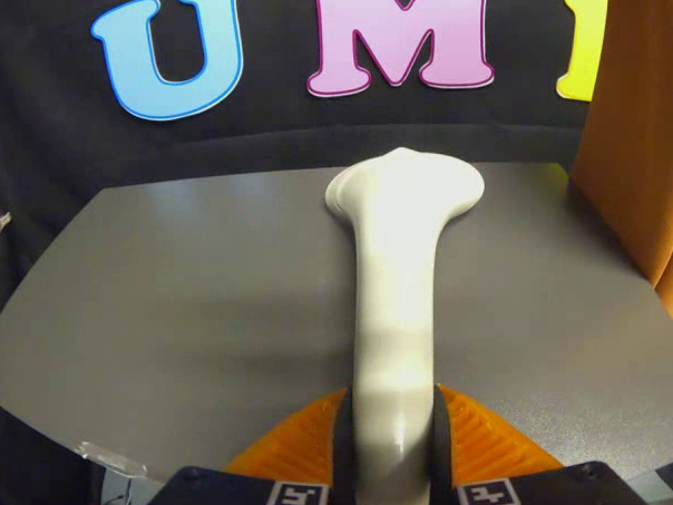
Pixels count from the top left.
the point at column 347, row 346 depth estimate: 195 mm
farther item, the point at column 174, row 202 vs the point at column 447, row 11: the point at column 447, row 11
camera-to-point at column 487, row 496 distance: 60 mm
